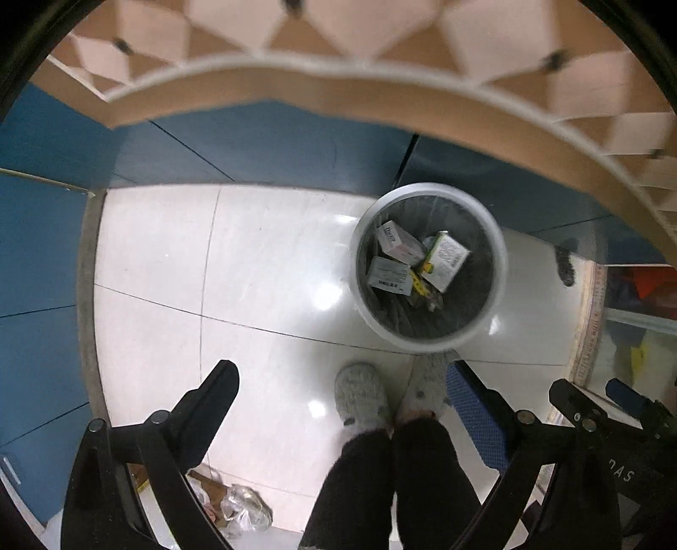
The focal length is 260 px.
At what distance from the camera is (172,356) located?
61.4 cm

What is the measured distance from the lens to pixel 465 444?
0.547 metres

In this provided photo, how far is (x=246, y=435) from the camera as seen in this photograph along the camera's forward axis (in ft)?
1.976

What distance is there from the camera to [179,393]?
0.616m

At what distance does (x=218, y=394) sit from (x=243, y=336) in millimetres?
541

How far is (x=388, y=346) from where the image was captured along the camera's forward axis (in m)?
0.576

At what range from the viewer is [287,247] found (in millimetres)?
582

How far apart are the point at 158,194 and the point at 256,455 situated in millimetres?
802

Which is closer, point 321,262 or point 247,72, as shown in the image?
point 247,72

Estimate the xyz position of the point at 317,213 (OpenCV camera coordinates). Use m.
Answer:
(-0.045, -0.152, 0.574)

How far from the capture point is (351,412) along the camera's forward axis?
49.4cm

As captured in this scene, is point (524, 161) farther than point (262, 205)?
No

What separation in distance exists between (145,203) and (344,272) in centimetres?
63.2

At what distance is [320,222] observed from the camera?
1.886ft

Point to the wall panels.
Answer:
(262, 143)

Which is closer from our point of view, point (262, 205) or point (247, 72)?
point (247, 72)

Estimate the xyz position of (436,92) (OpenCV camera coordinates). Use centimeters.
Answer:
(6.6, -12.7, 13.4)

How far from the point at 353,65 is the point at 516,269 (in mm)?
626
